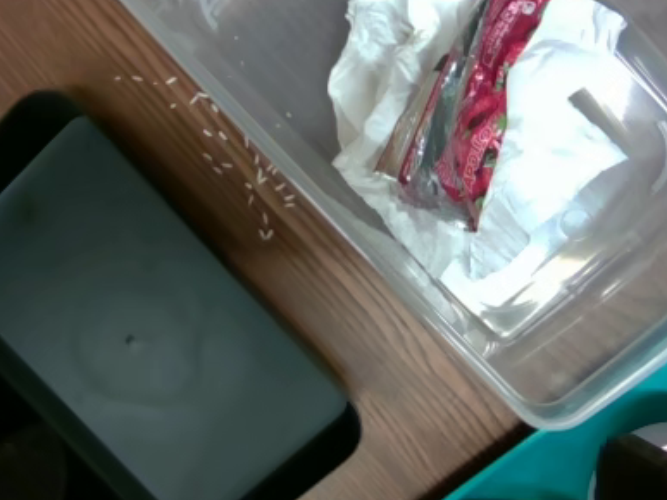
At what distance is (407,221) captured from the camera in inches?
11.43

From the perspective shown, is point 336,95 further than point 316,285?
No

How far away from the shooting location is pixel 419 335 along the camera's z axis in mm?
349

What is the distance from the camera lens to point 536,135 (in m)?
0.312

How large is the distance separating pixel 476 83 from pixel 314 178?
0.356 feet

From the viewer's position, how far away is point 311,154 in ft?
1.094

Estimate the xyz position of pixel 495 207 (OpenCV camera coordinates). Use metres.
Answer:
(0.091, -0.024, 0.317)

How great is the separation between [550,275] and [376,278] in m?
0.104

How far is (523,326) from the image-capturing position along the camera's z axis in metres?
0.339

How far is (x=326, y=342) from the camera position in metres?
0.354

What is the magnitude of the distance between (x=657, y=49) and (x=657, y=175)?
69 millimetres

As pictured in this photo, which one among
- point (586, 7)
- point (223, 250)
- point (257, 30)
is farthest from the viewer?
point (223, 250)

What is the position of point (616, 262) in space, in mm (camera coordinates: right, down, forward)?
(167, 8, 330)

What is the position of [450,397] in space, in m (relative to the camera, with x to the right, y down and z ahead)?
(0.074, 0.093, 0.353)

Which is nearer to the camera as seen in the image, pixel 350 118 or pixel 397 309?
pixel 350 118

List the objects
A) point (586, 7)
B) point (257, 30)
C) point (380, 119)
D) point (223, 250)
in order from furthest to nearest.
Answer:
point (223, 250) → point (257, 30) → point (586, 7) → point (380, 119)

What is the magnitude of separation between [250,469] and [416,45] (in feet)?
0.911

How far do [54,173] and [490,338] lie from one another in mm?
290

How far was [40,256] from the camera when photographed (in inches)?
14.09

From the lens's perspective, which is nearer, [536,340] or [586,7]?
[586,7]

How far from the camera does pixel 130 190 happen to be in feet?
1.143

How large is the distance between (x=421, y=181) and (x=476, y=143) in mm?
40

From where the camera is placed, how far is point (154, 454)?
1.209 feet
